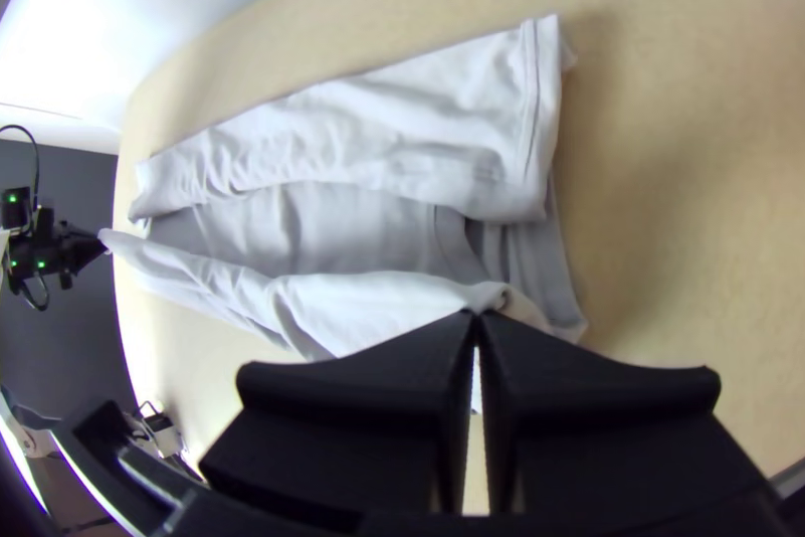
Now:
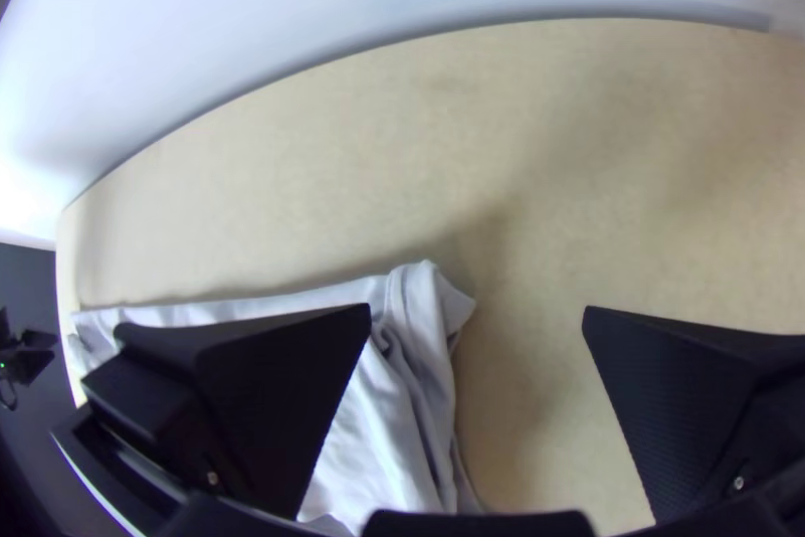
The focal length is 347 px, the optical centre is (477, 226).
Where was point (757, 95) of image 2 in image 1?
out of view
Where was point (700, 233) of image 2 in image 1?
[734, 54]
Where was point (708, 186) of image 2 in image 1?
[738, 29]
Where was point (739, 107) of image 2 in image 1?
out of view
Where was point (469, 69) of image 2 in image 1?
out of view
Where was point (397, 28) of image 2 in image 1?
out of view
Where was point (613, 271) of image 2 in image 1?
[673, 59]
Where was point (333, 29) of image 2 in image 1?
out of view
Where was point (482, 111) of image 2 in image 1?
out of view
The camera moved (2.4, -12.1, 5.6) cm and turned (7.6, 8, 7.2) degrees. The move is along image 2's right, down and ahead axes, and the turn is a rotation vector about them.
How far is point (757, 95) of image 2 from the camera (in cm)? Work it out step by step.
Same point in image 1: out of view, so can't triangulate
Estimated depth ≈ 15.6 cm
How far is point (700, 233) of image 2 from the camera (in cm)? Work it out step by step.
Same point in image 1: (734, 54)
Lens distortion: too large to triangulate
Estimated depth ≈ 15.4 cm
